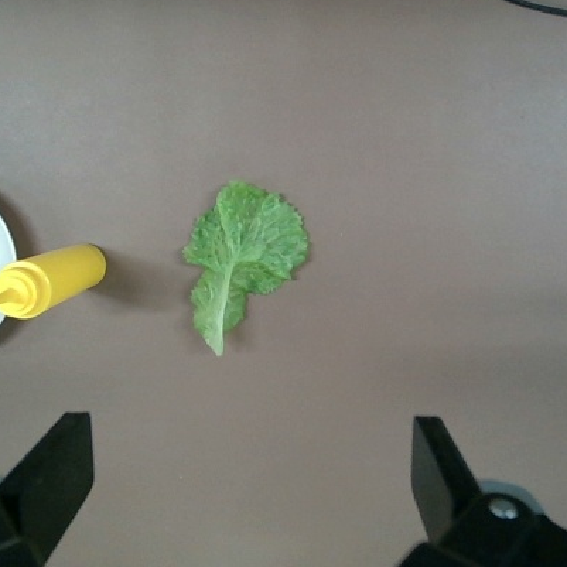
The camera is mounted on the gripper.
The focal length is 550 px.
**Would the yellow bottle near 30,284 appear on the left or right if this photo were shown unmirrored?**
left

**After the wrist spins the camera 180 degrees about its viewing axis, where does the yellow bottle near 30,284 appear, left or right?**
right

